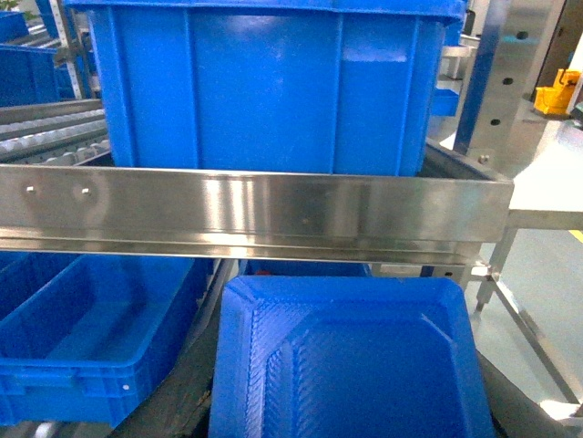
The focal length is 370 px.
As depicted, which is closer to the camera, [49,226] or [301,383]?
[301,383]

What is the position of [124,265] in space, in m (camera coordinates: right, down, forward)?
(-0.480, 0.098, 1.017)

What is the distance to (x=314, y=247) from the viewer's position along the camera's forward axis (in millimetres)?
400

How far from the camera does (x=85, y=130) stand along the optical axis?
82.4 centimetres

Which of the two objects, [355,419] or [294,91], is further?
[294,91]

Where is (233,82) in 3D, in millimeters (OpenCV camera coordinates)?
(-61, -135, 342)

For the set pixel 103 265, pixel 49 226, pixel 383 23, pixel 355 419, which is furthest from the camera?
pixel 103 265

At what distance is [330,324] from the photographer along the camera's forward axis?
0.067 meters

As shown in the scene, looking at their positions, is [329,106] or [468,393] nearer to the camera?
[468,393]

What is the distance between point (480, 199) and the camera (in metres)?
0.383

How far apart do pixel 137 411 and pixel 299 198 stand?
30.8 cm

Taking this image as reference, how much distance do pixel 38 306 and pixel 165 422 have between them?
975 millimetres

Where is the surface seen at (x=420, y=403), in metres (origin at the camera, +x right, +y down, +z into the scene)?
(0.020, 0.028, 0.060)

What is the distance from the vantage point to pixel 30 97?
1.067 metres

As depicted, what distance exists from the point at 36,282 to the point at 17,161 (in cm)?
54.0

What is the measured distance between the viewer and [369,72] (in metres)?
0.338

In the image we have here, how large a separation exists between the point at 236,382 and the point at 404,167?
347 millimetres

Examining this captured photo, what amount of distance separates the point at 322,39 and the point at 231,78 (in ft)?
0.291

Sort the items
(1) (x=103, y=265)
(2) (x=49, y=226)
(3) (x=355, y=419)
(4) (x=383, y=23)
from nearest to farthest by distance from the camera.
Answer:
(3) (x=355, y=419) → (4) (x=383, y=23) → (2) (x=49, y=226) → (1) (x=103, y=265)

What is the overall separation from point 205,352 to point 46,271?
4.048ft

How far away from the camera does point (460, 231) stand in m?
0.395

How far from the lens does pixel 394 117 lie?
1.161 ft

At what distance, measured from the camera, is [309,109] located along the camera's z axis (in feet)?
1.149
